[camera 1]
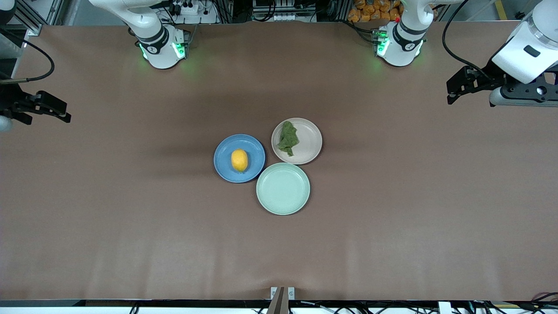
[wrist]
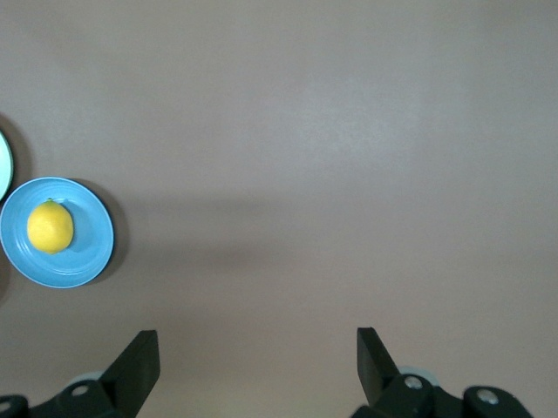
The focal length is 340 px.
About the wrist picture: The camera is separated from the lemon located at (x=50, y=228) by 0.54 meters.
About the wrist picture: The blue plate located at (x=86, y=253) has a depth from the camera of 0.60 meters.
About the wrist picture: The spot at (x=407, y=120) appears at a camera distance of 0.57 meters.
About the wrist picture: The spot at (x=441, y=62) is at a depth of 0.56 meters.
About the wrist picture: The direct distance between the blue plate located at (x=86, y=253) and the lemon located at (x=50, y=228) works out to 0.08 meters.
